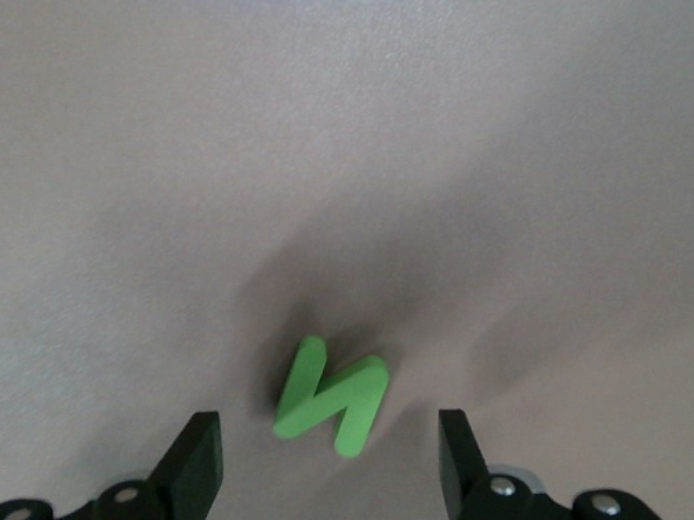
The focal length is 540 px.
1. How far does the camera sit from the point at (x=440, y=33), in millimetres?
156 millimetres
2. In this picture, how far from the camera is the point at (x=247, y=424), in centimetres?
17.7 centimetres
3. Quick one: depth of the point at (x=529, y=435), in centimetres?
18.1 centimetres
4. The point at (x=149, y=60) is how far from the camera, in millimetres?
154 millimetres
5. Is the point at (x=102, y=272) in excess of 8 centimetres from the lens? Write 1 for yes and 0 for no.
1
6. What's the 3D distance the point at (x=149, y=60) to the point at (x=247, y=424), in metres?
0.117 metres
